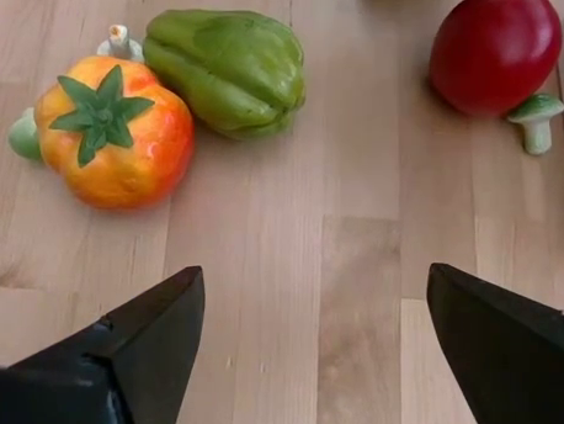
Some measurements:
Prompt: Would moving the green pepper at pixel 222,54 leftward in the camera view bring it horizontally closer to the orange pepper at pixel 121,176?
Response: yes

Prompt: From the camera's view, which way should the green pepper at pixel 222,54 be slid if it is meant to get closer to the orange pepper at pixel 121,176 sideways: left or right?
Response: left

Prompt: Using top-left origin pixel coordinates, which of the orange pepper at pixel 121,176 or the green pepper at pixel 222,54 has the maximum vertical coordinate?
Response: the orange pepper

